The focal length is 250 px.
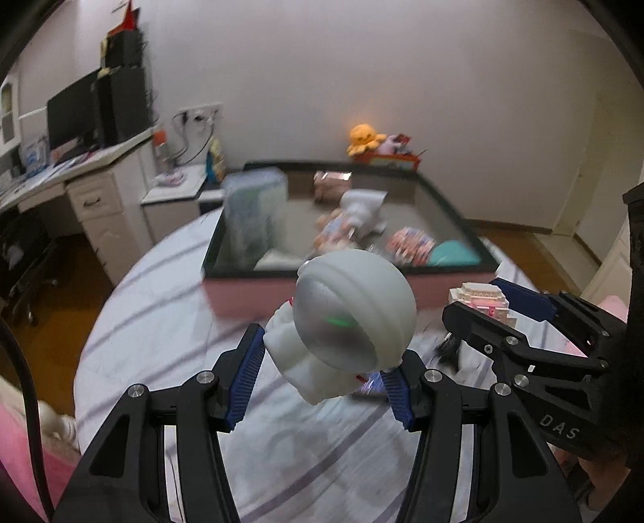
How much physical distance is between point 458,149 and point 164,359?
1770 mm

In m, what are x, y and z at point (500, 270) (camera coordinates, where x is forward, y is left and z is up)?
(0.270, -0.249, -0.007)

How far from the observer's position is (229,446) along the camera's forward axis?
0.122 meters

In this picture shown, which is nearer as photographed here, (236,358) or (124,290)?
(236,358)

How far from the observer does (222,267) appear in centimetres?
17.3

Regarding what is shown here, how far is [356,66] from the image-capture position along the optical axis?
37.22 inches

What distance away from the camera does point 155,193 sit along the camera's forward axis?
939mm

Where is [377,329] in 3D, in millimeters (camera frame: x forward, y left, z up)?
(72, -19, -19)

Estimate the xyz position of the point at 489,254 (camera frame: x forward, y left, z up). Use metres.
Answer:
(0.211, -0.178, 0.011)

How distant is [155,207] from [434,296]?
1134 mm

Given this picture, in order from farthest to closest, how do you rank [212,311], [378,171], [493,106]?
1. [493,106]
2. [378,171]
3. [212,311]

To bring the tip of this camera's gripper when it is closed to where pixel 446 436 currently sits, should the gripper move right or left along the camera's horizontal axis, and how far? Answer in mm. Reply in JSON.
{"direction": "right", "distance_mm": 34}

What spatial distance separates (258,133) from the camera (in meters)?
1.137

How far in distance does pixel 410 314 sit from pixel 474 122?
176.6 centimetres

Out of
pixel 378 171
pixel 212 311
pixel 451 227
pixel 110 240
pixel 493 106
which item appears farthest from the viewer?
pixel 493 106

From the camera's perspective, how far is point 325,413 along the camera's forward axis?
0.147 metres

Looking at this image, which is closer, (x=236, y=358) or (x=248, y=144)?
(x=236, y=358)

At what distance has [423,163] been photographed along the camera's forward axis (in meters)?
1.365

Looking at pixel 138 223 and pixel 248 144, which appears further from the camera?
pixel 248 144

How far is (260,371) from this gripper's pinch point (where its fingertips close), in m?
0.071

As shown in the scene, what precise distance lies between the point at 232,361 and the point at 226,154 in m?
1.347

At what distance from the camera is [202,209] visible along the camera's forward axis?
994 millimetres

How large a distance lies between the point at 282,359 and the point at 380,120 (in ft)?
4.618

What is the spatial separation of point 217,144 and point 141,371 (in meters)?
1.195

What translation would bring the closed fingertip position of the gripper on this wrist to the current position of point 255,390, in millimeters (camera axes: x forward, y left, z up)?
(26, 43, -54)

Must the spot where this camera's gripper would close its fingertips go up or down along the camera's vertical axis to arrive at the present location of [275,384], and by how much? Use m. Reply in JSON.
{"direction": "down", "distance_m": 0.050}

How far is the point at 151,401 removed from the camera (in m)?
0.062
